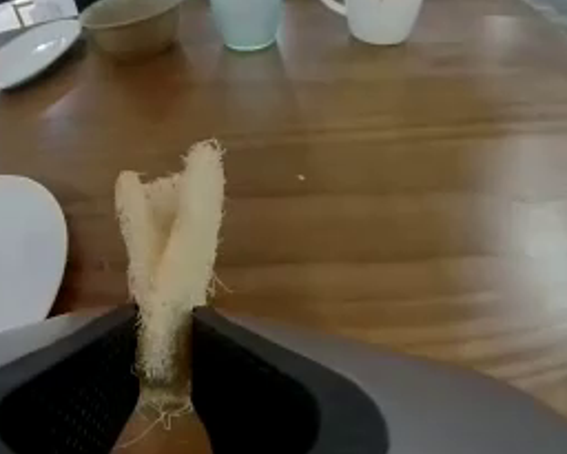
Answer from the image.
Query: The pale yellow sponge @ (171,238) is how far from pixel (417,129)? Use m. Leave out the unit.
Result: 0.187
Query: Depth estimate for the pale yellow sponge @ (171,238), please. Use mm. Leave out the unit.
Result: 112
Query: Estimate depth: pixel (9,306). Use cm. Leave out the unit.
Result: 13.5
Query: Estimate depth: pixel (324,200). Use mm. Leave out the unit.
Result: 193
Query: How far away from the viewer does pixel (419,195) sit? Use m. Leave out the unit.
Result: 0.196
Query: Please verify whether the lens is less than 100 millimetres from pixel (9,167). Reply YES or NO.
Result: NO
